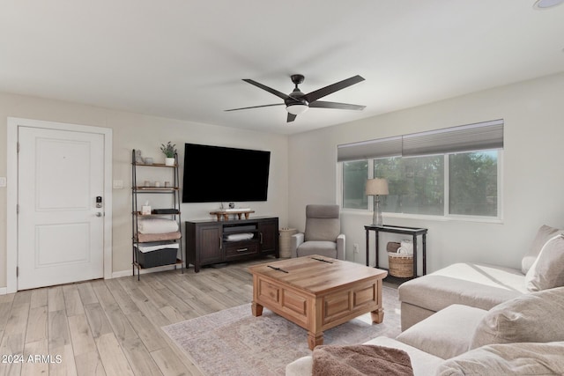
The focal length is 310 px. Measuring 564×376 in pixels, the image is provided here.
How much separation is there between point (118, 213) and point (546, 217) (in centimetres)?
518

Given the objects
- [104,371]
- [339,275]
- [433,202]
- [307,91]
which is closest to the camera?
[104,371]

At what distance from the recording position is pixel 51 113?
153 inches

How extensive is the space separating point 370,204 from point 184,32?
3656 millimetres

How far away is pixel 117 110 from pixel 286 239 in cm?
346

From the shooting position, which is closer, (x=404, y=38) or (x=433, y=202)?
(x=404, y=38)

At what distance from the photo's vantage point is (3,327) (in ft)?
8.96

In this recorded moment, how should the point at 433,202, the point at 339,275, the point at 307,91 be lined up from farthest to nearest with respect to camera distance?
the point at 433,202 > the point at 307,91 > the point at 339,275

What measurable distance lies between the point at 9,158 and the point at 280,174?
411cm

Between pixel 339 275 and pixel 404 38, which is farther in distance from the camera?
pixel 339 275

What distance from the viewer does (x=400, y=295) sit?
2607mm

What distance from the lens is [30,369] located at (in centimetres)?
209

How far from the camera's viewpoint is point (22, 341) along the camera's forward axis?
2.47 metres

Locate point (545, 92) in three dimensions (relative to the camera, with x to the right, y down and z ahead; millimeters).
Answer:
(2681, -970, 3109)

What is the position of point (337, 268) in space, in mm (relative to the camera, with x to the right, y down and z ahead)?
(556, 797, 3031)

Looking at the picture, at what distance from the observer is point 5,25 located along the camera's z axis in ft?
7.11

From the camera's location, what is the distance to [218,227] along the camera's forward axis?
482cm

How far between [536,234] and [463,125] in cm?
144

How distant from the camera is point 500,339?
1008 millimetres

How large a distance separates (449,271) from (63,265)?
462 cm

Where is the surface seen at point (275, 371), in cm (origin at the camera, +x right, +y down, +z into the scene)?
(-5, 125, 208)

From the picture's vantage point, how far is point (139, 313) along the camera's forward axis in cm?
304

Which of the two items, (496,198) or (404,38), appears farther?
(496,198)
